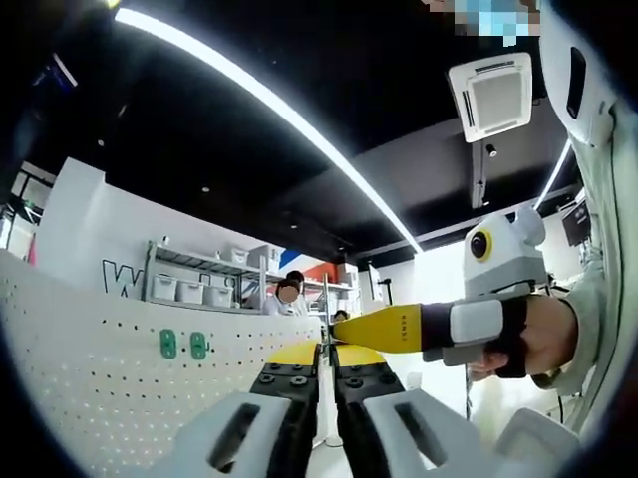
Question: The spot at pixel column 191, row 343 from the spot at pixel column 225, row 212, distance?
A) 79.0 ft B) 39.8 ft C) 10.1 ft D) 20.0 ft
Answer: C)

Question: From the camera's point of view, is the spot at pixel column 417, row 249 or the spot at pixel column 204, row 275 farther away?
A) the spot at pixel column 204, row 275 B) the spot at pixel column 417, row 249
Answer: B)

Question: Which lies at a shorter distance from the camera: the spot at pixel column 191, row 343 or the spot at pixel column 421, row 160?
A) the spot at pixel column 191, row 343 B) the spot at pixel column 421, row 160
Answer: A)

